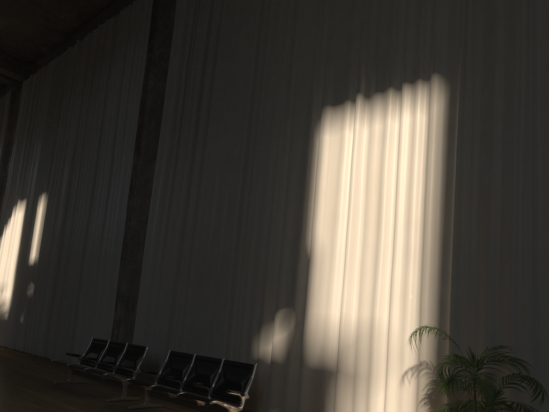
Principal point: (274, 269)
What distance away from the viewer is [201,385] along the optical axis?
5.95m

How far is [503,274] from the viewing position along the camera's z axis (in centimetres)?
476

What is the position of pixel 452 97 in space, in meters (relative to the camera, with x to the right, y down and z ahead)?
(2.06, -1.99, 5.45)

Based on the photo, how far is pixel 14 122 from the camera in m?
16.3

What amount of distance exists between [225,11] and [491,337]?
736 cm

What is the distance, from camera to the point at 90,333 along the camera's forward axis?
10209 mm

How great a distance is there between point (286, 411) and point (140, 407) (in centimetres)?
208

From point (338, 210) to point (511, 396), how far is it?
2997 millimetres

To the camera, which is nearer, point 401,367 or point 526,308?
point 526,308

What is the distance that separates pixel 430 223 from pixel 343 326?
1619 millimetres

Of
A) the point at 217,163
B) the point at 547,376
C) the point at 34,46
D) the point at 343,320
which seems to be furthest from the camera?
the point at 34,46

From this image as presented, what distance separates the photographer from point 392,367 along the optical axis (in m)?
5.38

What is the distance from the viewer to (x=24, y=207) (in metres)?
14.0

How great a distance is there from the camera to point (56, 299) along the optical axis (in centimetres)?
1155

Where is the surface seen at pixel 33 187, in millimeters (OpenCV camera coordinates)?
(-7010, -2391, 13705)

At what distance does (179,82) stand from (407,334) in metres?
6.90

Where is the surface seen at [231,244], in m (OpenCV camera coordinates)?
(-0.70, -0.41, 7.63)

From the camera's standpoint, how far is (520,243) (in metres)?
4.68

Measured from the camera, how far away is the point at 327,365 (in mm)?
5987

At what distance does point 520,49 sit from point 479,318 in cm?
287

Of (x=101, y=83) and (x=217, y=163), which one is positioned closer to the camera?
(x=217, y=163)

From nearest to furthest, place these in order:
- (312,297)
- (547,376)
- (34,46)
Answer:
1. (547,376)
2. (312,297)
3. (34,46)

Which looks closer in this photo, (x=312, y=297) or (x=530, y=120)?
(x=530, y=120)
